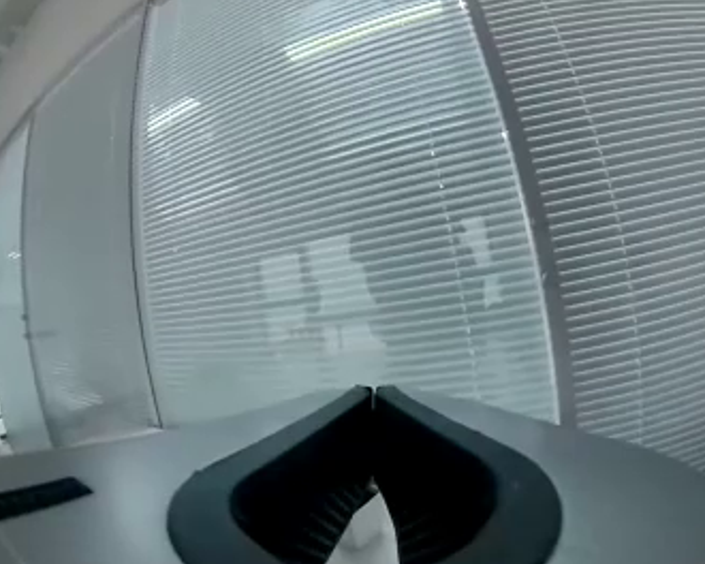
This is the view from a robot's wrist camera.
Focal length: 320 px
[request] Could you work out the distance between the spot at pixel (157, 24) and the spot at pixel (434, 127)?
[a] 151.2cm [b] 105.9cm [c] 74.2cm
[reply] [b]
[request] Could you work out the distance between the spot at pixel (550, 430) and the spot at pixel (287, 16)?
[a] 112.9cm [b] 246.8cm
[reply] [a]
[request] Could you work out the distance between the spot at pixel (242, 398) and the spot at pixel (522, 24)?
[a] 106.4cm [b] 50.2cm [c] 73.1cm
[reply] [a]
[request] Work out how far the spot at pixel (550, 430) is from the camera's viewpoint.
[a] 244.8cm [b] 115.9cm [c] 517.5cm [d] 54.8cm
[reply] [d]
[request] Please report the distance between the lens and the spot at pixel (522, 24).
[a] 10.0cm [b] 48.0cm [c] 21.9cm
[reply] [b]
